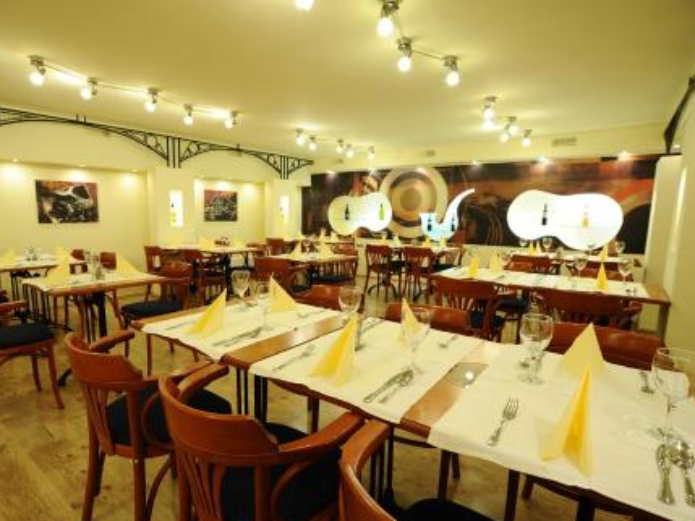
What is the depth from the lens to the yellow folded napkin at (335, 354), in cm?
143.9
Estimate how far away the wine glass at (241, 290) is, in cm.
226.7
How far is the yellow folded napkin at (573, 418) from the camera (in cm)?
98.0
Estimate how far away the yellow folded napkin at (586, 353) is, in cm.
144.1
